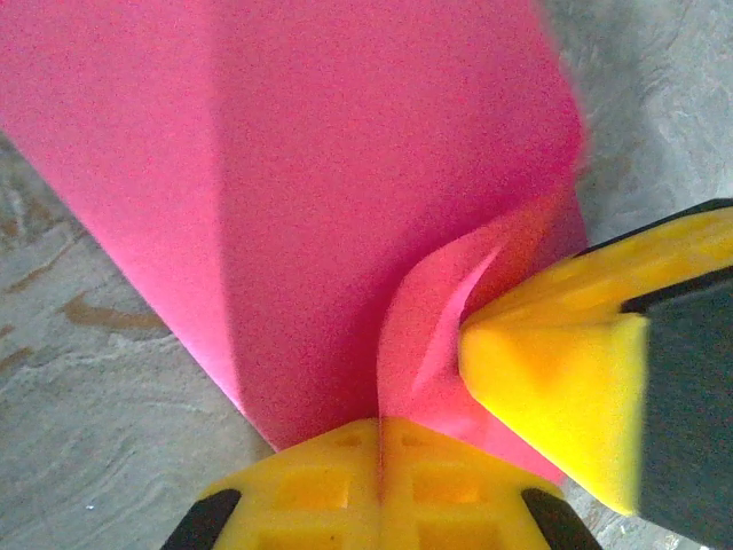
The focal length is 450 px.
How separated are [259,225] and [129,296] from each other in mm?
22

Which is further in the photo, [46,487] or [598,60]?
[598,60]

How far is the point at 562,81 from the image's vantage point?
0.11m

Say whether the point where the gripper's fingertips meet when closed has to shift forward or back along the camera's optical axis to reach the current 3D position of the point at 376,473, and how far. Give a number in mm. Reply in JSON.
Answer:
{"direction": "back", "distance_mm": 25}

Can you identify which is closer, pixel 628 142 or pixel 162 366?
pixel 162 366

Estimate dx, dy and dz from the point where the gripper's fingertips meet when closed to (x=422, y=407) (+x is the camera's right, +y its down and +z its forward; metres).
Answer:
(0.010, -0.006, 0.007)

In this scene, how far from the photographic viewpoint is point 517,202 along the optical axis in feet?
0.34

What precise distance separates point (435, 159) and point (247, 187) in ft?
0.13

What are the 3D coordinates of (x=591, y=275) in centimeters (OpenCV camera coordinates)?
(4.5, 0.0, 9.2)

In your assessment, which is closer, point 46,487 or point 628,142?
point 46,487

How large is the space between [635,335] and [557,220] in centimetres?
5.3

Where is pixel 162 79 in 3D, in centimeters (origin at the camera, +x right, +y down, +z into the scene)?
(-2.9, -2.7, 6.2)

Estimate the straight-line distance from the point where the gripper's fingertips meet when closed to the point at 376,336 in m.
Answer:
0.02

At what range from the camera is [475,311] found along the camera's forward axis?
0.10m

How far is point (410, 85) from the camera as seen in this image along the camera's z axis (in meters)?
0.08

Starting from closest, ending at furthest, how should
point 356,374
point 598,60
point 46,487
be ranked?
point 46,487 → point 356,374 → point 598,60

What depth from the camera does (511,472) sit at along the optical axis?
68 millimetres

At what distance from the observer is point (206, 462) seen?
75mm

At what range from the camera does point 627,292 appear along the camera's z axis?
0.08 meters

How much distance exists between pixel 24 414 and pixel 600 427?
0.280 feet

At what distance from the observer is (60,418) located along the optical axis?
2.45 inches

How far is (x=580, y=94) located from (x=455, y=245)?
0.05 metres

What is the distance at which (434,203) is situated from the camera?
0.09 metres

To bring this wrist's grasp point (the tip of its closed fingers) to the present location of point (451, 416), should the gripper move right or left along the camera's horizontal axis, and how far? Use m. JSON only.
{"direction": "right", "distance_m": 0.017}

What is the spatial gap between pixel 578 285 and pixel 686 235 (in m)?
0.02

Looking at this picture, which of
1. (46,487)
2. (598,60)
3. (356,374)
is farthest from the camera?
(598,60)

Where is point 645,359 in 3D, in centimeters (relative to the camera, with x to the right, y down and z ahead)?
(4.1, 1.3, 6.7)
